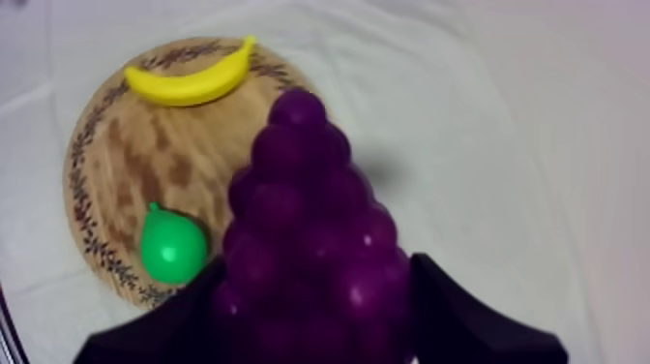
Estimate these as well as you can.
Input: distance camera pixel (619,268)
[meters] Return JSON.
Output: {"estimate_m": 0.409}
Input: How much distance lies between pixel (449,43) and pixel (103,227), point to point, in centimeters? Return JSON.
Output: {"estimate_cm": 45.8}
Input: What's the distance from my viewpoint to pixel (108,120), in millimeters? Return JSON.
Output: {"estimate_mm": 355}
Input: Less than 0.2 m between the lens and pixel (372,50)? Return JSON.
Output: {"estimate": false}
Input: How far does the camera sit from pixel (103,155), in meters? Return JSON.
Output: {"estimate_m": 0.350}
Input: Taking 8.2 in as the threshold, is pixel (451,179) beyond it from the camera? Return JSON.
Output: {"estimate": true}
